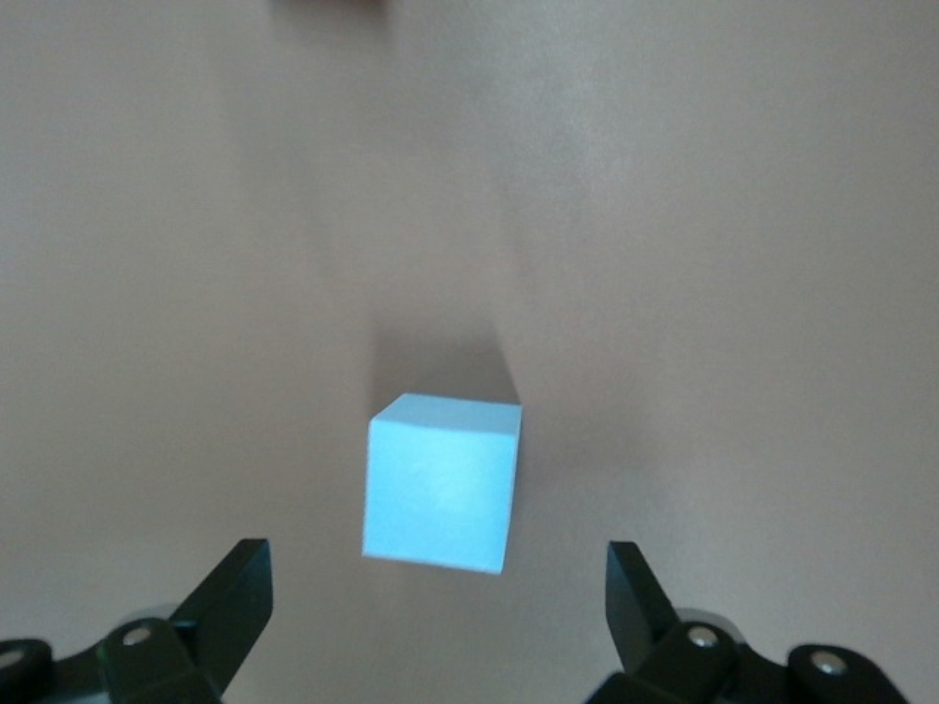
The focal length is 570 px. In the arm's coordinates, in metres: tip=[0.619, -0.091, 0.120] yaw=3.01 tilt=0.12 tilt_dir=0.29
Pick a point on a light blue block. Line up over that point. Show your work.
Light blue block: at (442, 453)
Going straight down, the gripper lands at: (467, 487)
Gap right in the picture ≈ -0.010 m
Gap up in the picture ≈ 0.014 m
Picture right, in the arm's axes = (cos(yaw), sin(yaw)) = (cos(3.01), sin(3.01)) = (-0.991, 0.131)
Picture up, in the arm's axes = (-sin(yaw), cos(yaw)) = (-0.131, -0.991)
Move = gap right * picture right + gap up * picture up = -0.010 * (-0.991, 0.131) + 0.014 * (-0.131, -0.991) = (0.008, -0.015) m
Goal = tip + move = (0.619, -0.091) + (0.008, -0.015) = (0.627, -0.106) m
Length of the move = sqrt(0.008^2 + (-0.015)^2) = 0.017 m
Lined up already (within 0.02 m)? 0.017 < 0.02, so yes
